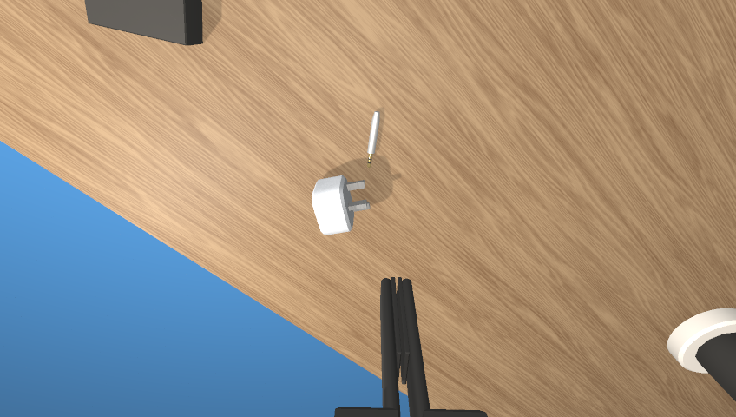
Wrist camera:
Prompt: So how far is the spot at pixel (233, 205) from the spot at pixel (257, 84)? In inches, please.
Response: ~4.7 in

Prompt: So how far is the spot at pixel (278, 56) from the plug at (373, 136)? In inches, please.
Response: ~3.8 in

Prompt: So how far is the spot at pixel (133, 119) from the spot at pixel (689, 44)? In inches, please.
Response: ~17.7 in

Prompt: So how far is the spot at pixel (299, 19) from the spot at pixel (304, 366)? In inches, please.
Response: ~67.1 in

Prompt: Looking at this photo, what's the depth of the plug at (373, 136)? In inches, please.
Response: ~11.3 in

